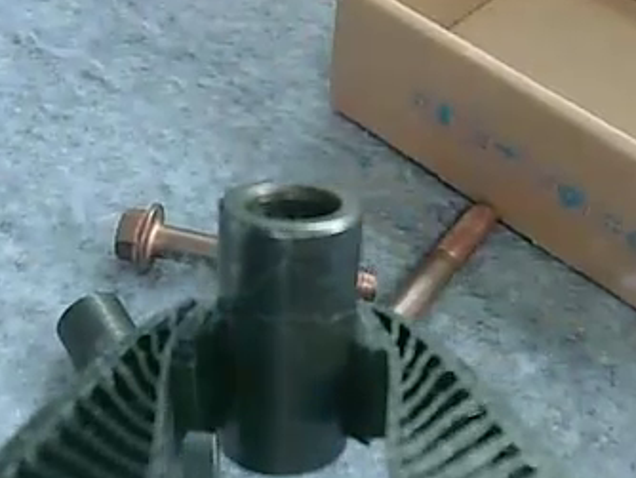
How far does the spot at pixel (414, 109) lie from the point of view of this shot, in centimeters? The camera is 26.2 cm from the spot at pixel (414, 109).
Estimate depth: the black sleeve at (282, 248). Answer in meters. Roughly 0.105 m from the viewpoint.
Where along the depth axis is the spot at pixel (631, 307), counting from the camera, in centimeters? That's 24.9 cm.
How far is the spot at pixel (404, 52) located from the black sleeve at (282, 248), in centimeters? It comes to 15.9 cm.
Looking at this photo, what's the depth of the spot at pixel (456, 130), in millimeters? The depth is 254 mm.
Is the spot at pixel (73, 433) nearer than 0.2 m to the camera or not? yes
